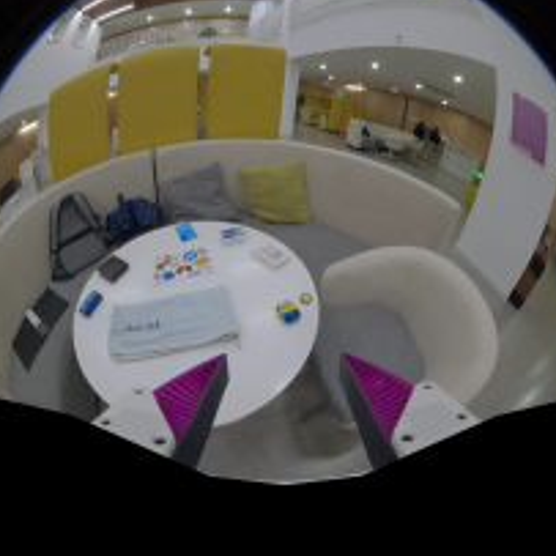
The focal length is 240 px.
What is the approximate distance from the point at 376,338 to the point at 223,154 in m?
1.376

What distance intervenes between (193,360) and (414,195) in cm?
130.3

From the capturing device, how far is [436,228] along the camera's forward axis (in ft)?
3.582

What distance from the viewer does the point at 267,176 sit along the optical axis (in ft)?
4.580

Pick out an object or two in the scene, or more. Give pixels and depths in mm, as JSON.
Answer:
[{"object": "dark phone", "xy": [113, 269], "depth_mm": 703}, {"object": "pale grey-blue towel", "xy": [179, 319], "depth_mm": 610}, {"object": "curved grey sofa", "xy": [225, 187], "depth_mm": 1501}, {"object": "white armchair", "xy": [417, 305], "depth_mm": 882}, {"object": "round white table", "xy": [280, 346], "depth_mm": 592}, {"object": "yellow cushion", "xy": [275, 193], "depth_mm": 1426}]

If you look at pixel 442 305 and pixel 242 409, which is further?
pixel 442 305

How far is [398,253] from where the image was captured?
0.902 m

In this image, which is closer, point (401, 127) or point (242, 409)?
point (242, 409)

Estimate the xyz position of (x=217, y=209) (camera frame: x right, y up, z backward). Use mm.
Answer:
(-365, 409, -1374)

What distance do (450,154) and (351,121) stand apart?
386.4 cm

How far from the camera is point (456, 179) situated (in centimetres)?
599.2

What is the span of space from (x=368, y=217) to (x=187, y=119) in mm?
1347

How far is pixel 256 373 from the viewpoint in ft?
1.742

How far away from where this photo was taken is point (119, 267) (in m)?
0.715

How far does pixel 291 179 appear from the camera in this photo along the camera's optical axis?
1407 millimetres

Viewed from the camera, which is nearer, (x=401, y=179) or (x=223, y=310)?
(x=223, y=310)

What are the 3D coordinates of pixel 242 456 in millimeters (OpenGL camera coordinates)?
(-182, -878, -921)

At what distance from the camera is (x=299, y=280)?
0.772 m
